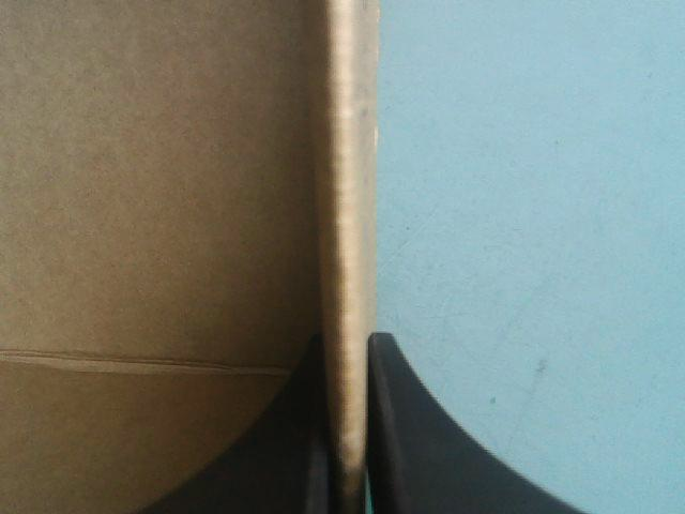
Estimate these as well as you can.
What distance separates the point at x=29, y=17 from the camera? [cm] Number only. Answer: 16.3
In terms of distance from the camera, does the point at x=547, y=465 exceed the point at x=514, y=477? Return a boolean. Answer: true
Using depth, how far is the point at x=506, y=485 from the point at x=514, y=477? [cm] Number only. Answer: 0.2
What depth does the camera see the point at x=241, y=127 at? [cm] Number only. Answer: 16.6
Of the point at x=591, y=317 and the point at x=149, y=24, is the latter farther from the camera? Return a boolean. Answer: false
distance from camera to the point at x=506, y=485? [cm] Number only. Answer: 6.5
